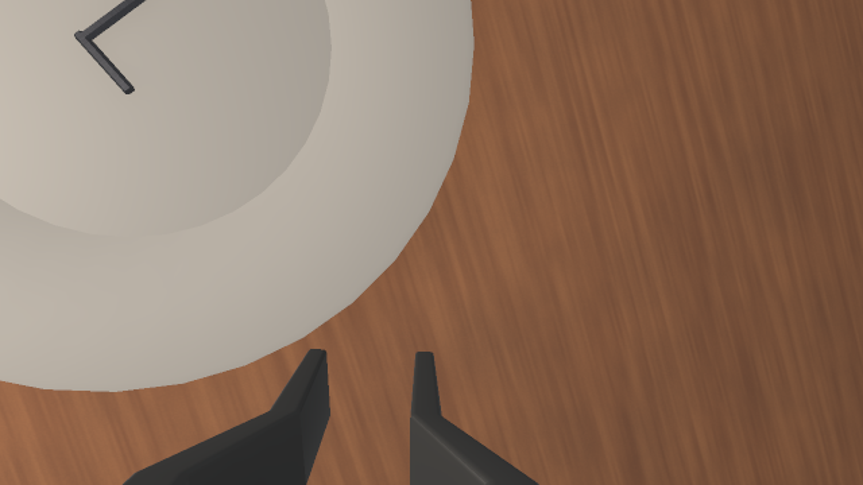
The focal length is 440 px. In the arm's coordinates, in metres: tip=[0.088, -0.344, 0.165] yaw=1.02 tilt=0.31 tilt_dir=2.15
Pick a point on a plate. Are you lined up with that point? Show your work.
Plate: pixel (211, 175)
Going straight down, the gripper lands at: (372, 328)
Gap right in the image ≈ -0.064 m
Gap up in the image ≈ 0.062 m
Image right, in the arm's axes = (cos(yaw), sin(yaw)) = (cos(1.02), sin(1.02)) = (0.523, 0.852)
Image up, in the arm's axes = (-sin(yaw), cos(yaw)) = (-0.852, 0.523)
Move = gap right · image right + gap up · image up = -0.064 · (0.523, 0.852) + 0.062 · (-0.852, 0.523) = (-0.086, -0.022) m
Target = tip + move = (0.088, -0.344) + (-0.086, -0.022) = (0.002, -0.366) m
Distance to move = √((-0.086)² + (-0.022)²) = 0.089 m
Lined up (within 0.02 m)? 0.089 ≥ 0.02, so no
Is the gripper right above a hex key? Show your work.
Hex key: pixel (100, 28)
Going straight down, the gripper lands at: (372, 328)
Gap right in the image ≈ -0.102 m
Gap up in the image ≈ 0.115 m
Image right, in the arm's axes = (cos(yaw), sin(yaw)) = (cos(1.02), sin(1.02)) = (0.523, 0.852)
Image up, in the arm's axes = (-sin(yaw), cos(yaw)) = (-0.852, 0.523)
Move = gap right · image right + gap up · image up = -0.102 · (0.523, 0.852) + 0.115 · (-0.852, 0.523) = (-0.151, -0.027) m
Target = tip + move = (0.088, -0.344) + (-0.151, -0.027) = (-0.063, -0.371) m
Distance to move = √((-0.151)² + (-0.027)²) = 0.153 m
Lined up (within 0.02 m)? 0.153 ≥ 0.02, so no
